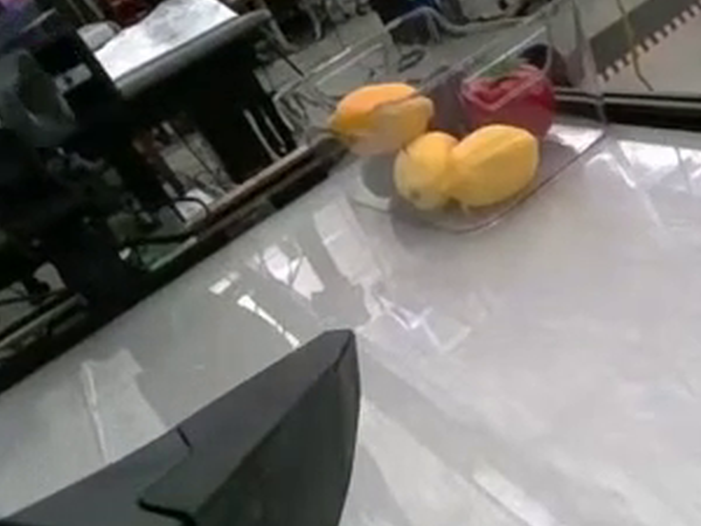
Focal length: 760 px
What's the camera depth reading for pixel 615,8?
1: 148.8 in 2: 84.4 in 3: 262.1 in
1
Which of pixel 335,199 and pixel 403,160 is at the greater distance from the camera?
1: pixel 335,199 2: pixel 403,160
1
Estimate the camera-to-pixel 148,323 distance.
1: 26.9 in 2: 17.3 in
1
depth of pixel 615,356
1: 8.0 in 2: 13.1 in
2
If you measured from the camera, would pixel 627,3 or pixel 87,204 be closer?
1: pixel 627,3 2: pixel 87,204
2
